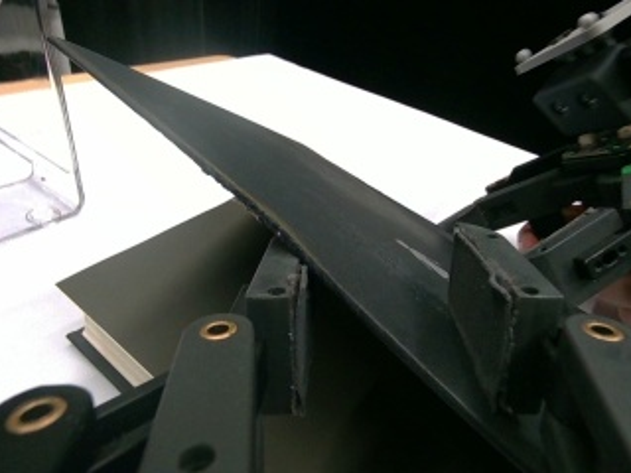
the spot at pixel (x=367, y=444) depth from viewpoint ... 15.1 centimetres
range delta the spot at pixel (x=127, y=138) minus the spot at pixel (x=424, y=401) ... 15.3 centimetres
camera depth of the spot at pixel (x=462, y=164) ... 38.2 centimetres
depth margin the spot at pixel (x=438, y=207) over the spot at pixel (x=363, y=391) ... 14.6 centimetres
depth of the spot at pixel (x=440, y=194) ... 33.0 centimetres
